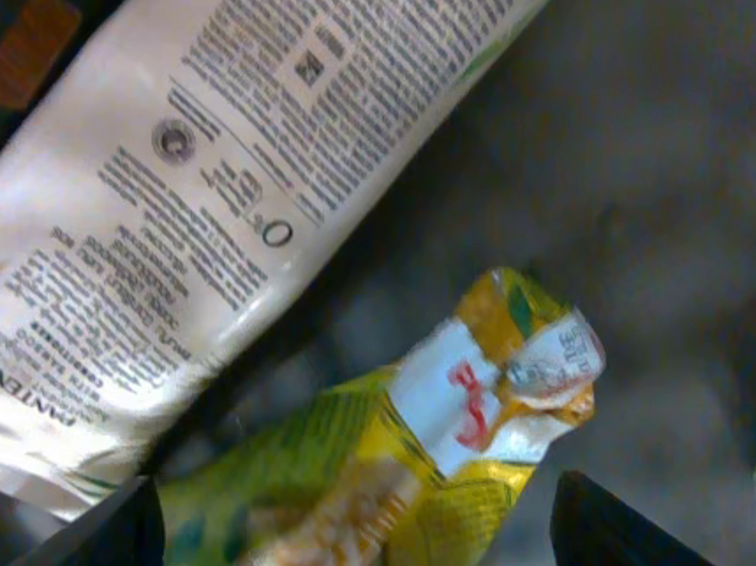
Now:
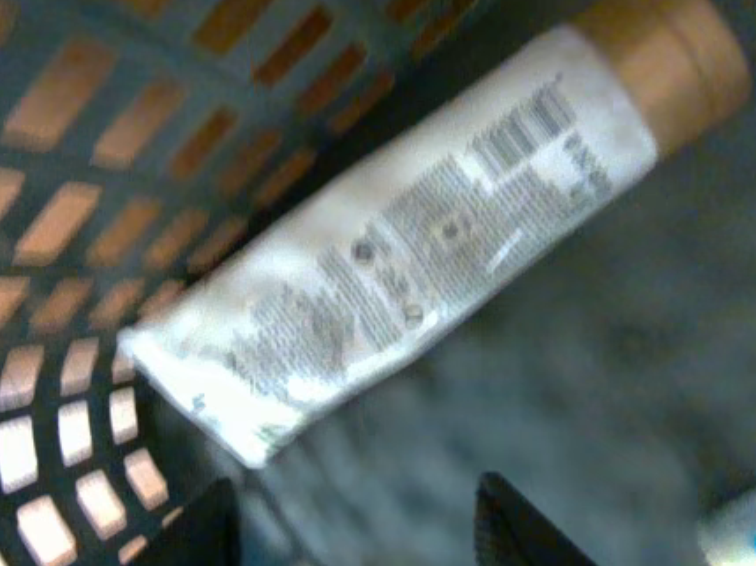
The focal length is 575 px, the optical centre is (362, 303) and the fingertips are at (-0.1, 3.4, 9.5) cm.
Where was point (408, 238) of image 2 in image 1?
[241, 99]
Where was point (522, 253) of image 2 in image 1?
[439, 80]
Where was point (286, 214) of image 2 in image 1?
[37, 107]
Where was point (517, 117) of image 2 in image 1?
out of view
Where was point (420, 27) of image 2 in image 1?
out of view
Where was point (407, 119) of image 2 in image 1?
out of view
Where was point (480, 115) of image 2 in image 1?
out of view
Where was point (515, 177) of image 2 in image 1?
out of view
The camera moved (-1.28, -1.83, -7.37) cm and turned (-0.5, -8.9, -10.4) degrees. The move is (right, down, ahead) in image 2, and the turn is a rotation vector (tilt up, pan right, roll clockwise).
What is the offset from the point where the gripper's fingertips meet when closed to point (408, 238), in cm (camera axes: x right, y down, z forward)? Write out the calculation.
Same point in image 1: (241, 99)
Lens distortion: small
Corrected for the turn = (241, 99) rotated by (0.5, 8.9, 10.4) degrees = (370, 86)
Disparity in y = 86 − 238 = -152 px
Pixels from centre = 86 − 303 = -217 px
Depth = (focal length × move down − pixels from centre × move ahead) ÷ disparity = (575 × (-1.83) − (-217) × (-7.37)) ÷ (-152) = (-1052.25 − 1599.29) ÷ (-152) = -2651.54 ÷ (-152) = 17.4 cm
Right of the camera = (x − centre x) × depth ÷ focal length = (408 − 362) × 17.4 ÷ 575 = 1.4 cm
Down from the camera = (y − centre y) × depth ÷ focal length = (238 − 303) × 17.4 ÷ 575 = -2.0 cm
Offset = (right, down, depth) − fingertips = (1.4, -2.0, 17.4) − (-0.1, 3.4, 9.5) = (1.5, -5.4, 7.9) cm
Is that point where the fingertips would close? no
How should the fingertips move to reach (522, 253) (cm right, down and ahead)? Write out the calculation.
Same point in image 1: (439, 80)
Lens distortion: small
Corrected for the turn = (439, 80) rotated by (0.5, 8.9, 10.4) degrees = (574, 92)
Disparity in y = 92 − 253 = -161 px
Pixels from centre = 92 − 303 = -211 px
Depth = (focal length × move down − pixels from centre × move ahead) ÷ disparity = (575 × (-1.83) − (-211) × (-7.37)) ÷ (-161) = (-1052.25 − 1555.07) ÷ (-161) = -2607.32 ÷ (-161) = 16.2 cm
Right of the camera = (x − centre x) × depth ÷ focal length = (522 − 362) × 16.2 ÷ 575 = 4.5 cm
Down from the camera = (y − centre y) × depth ÷ focal length = (253 − 303) × 16.2 ÷ 575 = -1.4 cm
Offset = (right, down, depth) − fingertips = (4.5, -1.4, 16.2) − (-0.1, 3.4, 9.5) = (4.6, -4.8, 6.7) cm
Is that point where the fingertips would close? no
